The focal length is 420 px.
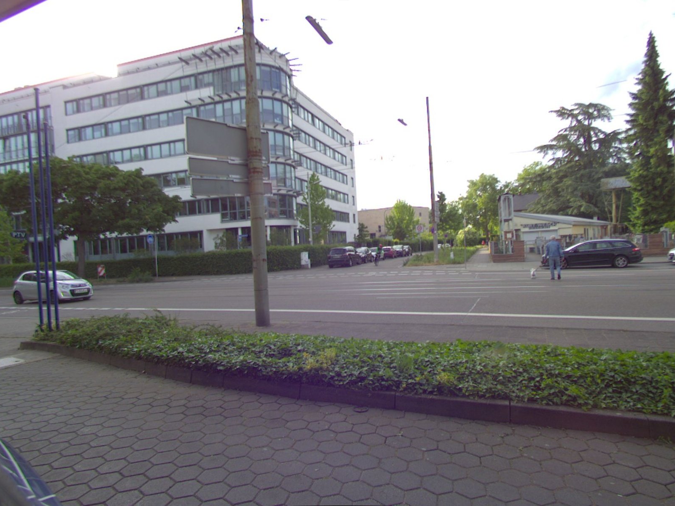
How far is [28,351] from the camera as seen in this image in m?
7.85

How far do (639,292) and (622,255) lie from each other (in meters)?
12.0

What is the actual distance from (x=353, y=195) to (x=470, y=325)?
65476 millimetres

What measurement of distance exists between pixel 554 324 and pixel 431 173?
22.9 meters

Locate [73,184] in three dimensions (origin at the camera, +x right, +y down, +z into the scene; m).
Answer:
(-18.25, -4.62, 29.52)

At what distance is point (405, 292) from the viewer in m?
15.1

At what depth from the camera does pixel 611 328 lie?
7932 millimetres

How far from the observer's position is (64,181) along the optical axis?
29.9 meters

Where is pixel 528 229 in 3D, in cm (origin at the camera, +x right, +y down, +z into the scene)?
(1939, -237, 4228)

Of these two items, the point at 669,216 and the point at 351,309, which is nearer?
the point at 351,309

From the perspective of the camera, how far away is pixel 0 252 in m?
43.0

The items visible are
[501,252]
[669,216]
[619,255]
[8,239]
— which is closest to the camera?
[619,255]

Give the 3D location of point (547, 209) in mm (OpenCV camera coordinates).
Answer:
(35204, -7121, 69668)

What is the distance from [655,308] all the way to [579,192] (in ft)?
217

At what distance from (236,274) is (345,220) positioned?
124ft

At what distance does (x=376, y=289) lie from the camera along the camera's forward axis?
55.1 ft

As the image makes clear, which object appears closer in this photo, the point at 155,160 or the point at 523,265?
the point at 523,265

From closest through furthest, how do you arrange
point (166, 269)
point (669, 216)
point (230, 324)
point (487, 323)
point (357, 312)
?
point (487, 323)
point (230, 324)
point (357, 312)
point (166, 269)
point (669, 216)

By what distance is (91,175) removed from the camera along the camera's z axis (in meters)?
31.6

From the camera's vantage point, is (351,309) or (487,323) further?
(351,309)

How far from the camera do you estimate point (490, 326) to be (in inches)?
323

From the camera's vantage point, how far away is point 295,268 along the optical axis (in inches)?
1327

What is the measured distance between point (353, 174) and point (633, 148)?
43.1 meters
